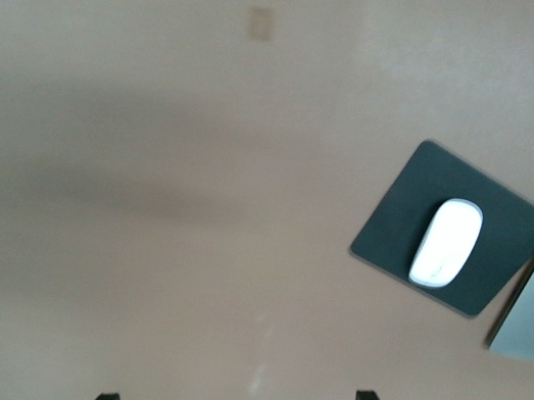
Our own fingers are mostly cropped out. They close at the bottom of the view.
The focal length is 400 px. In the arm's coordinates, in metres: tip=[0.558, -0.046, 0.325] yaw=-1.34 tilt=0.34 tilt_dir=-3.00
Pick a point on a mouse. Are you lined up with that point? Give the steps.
Mouse: at (445, 242)
Where the gripper would land: (264, 186)
Error right in the picture ≈ 0.213 m
Error up in the picture ≈ -0.061 m
Picture right, in the arm's axes = (cos(yaw), sin(yaw)) = (cos(-1.34), sin(-1.34)) = (0.229, -0.973)
Picture up, in the arm's axes = (-sin(yaw), cos(yaw)) = (0.973, 0.229)
Move = error right × picture right + error up × picture up = 0.213 × (0.229, -0.973) + (-0.061) × (0.973, 0.229) = (-0.011, -0.221) m
New position = tip + move = (0.558, -0.046) + (-0.011, -0.221) = (0.547, -0.267) m
Length of the move = √((-0.011)² + (-0.221)²) = 0.221 m
Lined up (within 0.02 m)? 0.221 ≥ 0.02, so no
